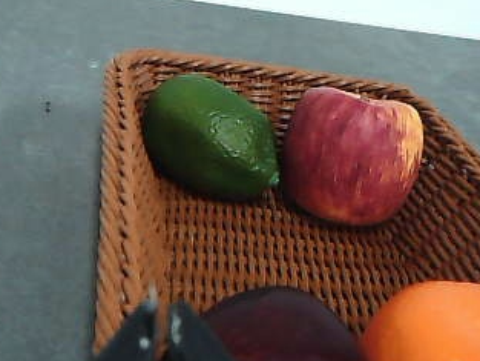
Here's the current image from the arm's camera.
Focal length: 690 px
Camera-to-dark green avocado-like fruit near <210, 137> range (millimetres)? The depth is 357 mm.
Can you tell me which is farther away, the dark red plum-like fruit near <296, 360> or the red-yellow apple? I think the red-yellow apple.
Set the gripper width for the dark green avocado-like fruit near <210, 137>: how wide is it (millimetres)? It measures about 59 mm.
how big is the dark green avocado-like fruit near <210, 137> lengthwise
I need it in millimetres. Somewhere around 83 mm.
